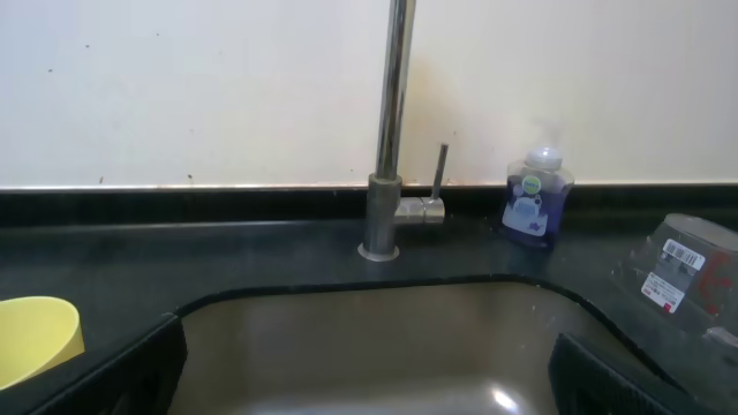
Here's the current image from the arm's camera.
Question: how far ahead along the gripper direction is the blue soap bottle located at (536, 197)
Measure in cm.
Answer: 35.8 cm.

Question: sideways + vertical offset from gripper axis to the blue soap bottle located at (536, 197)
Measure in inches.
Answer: Right by 8.1 in, down by 5.4 in.

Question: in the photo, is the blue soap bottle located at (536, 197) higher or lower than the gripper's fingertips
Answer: Higher.

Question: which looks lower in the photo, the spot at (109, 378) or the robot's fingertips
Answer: The spot at (109, 378).

